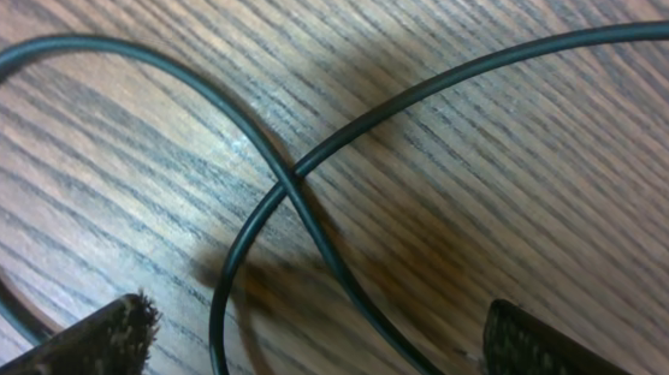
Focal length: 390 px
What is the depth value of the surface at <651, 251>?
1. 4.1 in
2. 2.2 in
1
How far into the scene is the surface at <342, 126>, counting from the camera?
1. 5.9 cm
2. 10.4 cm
2
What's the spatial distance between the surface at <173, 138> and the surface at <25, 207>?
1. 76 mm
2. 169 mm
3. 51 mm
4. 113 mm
3
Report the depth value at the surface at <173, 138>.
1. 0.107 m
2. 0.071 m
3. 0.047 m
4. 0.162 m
1
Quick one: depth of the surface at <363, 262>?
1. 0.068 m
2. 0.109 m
2
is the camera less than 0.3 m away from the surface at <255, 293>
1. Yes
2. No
1
